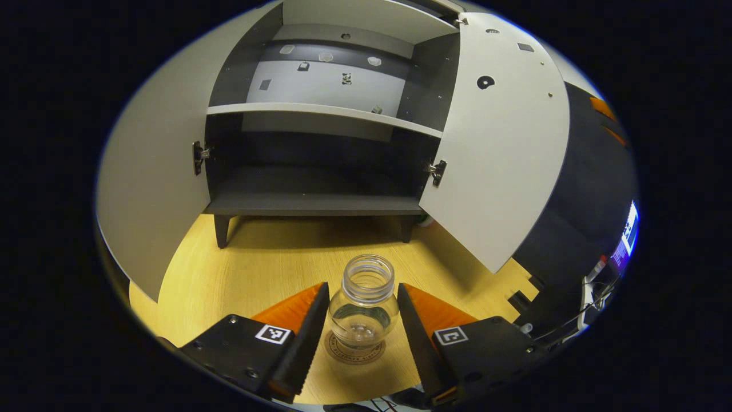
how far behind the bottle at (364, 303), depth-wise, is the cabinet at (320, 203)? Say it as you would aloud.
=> twenty centimetres
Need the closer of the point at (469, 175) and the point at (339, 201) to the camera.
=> the point at (469, 175)
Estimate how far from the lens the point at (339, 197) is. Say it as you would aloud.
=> thirty-five centimetres
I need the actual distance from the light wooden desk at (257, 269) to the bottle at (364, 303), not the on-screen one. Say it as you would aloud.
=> twenty-six centimetres
